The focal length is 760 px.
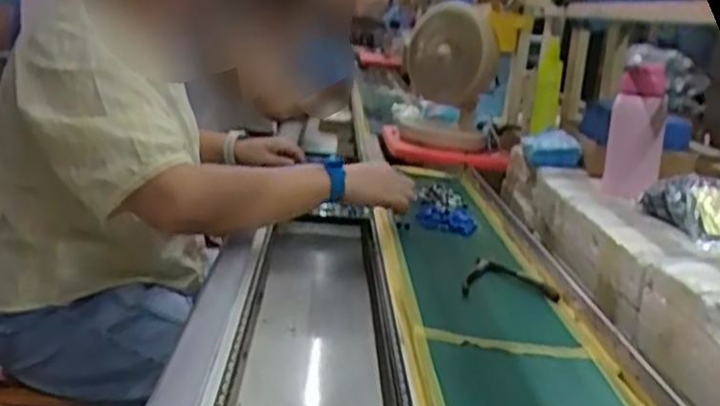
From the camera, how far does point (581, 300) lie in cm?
86.4

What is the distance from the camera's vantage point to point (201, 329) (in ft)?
2.246

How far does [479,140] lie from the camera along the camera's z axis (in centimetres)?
179.1

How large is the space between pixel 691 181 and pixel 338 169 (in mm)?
496

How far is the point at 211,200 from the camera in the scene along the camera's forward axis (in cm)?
94.1

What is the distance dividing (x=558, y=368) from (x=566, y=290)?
213 millimetres

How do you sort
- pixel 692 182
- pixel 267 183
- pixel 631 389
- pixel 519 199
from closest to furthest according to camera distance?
pixel 631 389
pixel 267 183
pixel 692 182
pixel 519 199

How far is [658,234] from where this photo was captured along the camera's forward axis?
1016mm

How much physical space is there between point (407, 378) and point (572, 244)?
0.566 m

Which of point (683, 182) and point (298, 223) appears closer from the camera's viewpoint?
point (683, 182)

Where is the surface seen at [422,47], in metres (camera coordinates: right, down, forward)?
(0.134, -0.333, 1.638)

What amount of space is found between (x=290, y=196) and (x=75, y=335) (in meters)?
0.397

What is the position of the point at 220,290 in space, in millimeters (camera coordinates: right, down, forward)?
(-143, 89, 783)

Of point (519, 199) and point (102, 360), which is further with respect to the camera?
point (519, 199)

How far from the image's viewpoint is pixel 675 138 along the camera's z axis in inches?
53.51

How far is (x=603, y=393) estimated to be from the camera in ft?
2.181

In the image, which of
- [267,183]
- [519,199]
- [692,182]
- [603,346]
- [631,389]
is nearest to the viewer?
[631,389]

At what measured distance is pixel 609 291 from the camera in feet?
3.215

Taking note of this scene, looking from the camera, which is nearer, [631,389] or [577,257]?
[631,389]

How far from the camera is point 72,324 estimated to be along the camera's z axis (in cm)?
112.6

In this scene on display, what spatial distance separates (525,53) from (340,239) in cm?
71.9

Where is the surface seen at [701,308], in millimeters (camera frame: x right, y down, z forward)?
(332, 102, 742)

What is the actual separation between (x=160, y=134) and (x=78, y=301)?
1.171 feet
